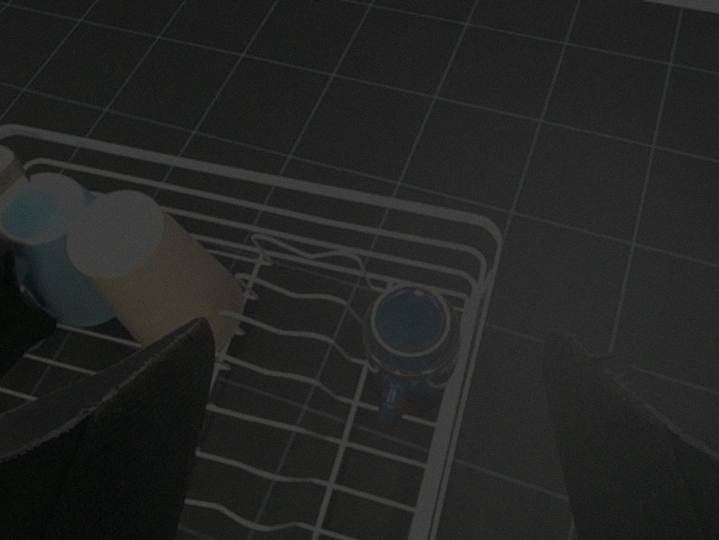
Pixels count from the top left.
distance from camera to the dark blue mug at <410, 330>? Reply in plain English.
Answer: Looking through the camera, the dark blue mug at <410, 330> is about 391 millimetres away.
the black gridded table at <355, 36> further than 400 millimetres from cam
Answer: Yes
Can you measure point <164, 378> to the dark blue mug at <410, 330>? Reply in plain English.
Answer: The distance from point <164, 378> to the dark blue mug at <410, 330> is 280 millimetres.
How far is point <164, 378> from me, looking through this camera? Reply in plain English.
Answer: The estimated depth of point <164, 378> from the camera is 119 millimetres.
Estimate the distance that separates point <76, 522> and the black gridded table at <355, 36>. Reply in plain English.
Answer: The distance from point <76, 522> to the black gridded table at <355, 36> is 640 millimetres.
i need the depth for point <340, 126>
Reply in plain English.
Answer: Measured from the camera, point <340, 126> is 605 millimetres away.
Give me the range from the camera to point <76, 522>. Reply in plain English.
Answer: Point <76, 522> is at a depth of 87 millimetres.
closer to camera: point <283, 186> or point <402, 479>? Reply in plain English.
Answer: Weighing point <283, 186> against point <402, 479> for camera distance, the nearer is point <402, 479>.
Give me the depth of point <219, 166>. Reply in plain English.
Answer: The distance between the camera and point <219, 166> comes out to 598 millimetres.
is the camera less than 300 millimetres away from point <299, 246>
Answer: No
